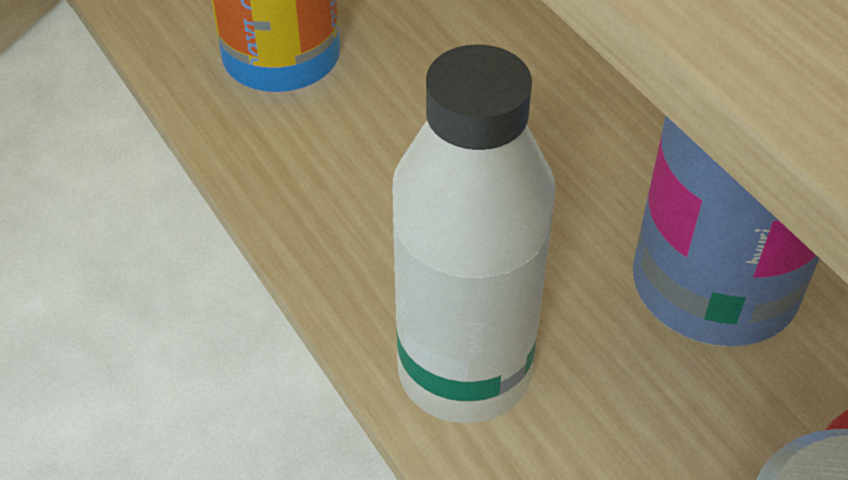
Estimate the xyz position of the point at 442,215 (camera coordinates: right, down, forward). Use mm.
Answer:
(5, -7, 353)

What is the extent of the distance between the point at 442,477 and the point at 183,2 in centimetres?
28.6

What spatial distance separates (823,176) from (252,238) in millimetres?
350

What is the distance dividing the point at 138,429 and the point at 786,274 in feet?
0.794

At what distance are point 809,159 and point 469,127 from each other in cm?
17.3

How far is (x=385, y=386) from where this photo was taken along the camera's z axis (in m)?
0.444

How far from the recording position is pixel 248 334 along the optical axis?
0.472 m

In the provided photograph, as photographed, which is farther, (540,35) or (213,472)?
(540,35)

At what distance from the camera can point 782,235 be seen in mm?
399

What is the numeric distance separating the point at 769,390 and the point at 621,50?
0.937 ft

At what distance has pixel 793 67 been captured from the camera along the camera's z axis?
0.577 ft

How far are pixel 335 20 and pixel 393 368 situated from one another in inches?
6.90

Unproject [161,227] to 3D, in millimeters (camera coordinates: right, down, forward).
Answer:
(-111, -5, 507)

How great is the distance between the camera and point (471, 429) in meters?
0.432

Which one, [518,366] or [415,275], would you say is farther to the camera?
[518,366]

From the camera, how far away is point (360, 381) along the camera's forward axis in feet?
1.461

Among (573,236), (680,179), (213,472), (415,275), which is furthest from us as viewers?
(573,236)

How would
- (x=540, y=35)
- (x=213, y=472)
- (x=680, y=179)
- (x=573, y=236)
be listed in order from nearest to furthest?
(x=680, y=179), (x=213, y=472), (x=573, y=236), (x=540, y=35)

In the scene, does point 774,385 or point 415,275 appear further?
point 774,385

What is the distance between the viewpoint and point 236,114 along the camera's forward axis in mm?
534

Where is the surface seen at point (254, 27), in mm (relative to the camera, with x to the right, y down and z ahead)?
(-73, -92, 515)

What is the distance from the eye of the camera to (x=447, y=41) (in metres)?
0.565

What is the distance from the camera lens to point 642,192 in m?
0.505
